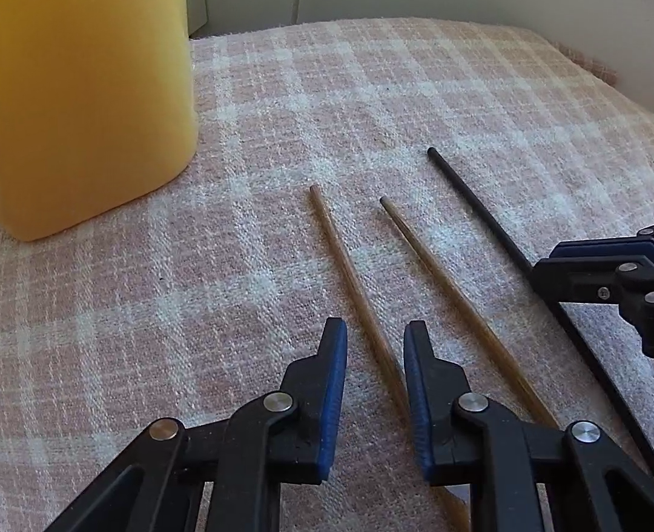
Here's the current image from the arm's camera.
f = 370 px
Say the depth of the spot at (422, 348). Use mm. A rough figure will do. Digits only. 100
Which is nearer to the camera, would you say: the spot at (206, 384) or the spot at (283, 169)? spot at (206, 384)
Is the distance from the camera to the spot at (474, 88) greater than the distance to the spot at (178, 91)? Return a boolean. True
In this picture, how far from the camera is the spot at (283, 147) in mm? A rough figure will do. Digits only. 169
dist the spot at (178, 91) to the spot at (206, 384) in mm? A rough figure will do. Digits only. 108
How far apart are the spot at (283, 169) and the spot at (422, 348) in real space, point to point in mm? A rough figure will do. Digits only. 102
